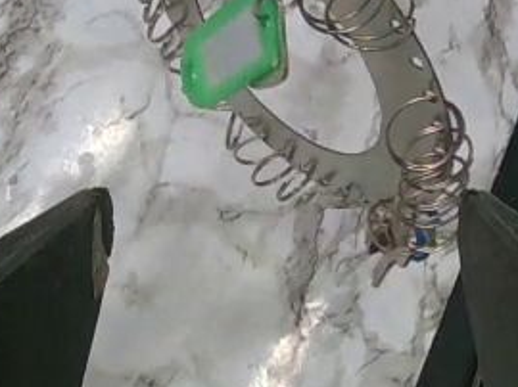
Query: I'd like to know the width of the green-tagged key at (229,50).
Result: 2.2 cm.
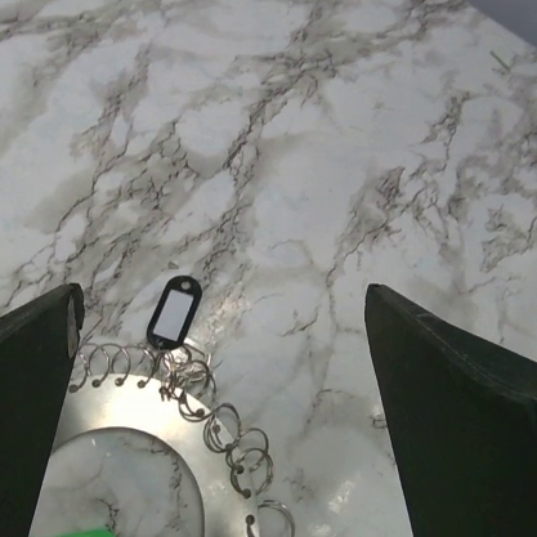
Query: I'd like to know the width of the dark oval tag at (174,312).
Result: 2.1 cm.
